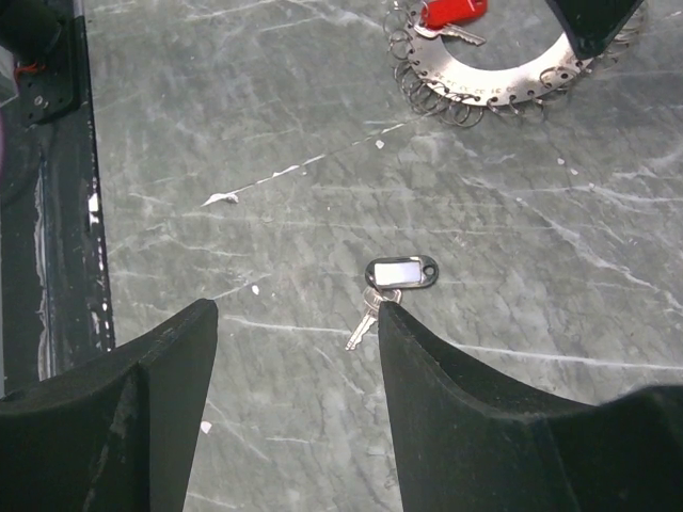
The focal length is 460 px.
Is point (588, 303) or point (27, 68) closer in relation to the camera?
point (588, 303)

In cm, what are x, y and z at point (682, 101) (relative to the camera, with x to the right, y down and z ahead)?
(20.9, -9.5, 29.6)

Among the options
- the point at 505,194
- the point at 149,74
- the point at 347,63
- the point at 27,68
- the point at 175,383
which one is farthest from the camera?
the point at 27,68

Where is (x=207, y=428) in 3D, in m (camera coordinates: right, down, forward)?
(-0.098, 0.126, 0.333)

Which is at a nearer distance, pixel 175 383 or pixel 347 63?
pixel 175 383

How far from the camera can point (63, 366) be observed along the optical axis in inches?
14.91

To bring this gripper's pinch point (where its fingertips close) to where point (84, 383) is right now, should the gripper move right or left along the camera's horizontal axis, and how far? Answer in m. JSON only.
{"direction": "left", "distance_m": 0.030}

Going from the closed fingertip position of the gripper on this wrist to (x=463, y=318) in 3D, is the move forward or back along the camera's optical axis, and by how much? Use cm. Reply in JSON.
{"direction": "forward", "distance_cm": 15.3}

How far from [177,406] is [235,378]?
0.240 metres

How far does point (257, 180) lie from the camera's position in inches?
14.53

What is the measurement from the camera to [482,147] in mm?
325

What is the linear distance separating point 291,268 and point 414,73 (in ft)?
0.569

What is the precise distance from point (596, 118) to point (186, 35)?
35.7 cm

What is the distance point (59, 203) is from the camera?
0.424 m

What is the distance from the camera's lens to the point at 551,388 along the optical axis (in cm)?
28.0

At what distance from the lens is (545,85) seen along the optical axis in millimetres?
319

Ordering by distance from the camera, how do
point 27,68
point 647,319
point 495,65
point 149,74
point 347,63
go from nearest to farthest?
1. point 647,319
2. point 495,65
3. point 347,63
4. point 149,74
5. point 27,68

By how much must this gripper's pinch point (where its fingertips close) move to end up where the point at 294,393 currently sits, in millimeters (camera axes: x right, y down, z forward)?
(-18, 78, 173)

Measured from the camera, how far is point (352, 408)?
308mm

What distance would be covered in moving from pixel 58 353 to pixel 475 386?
408 millimetres

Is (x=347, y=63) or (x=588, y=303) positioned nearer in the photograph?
(x=588, y=303)

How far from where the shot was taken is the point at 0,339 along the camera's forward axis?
0.404m

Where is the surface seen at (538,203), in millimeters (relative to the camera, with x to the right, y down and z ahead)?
(126, -34, 306)

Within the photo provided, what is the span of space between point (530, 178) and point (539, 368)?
12.1cm

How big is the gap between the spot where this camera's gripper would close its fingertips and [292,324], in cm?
18.8

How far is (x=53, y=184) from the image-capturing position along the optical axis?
16.98 inches

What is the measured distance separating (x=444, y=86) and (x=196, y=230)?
22.1cm
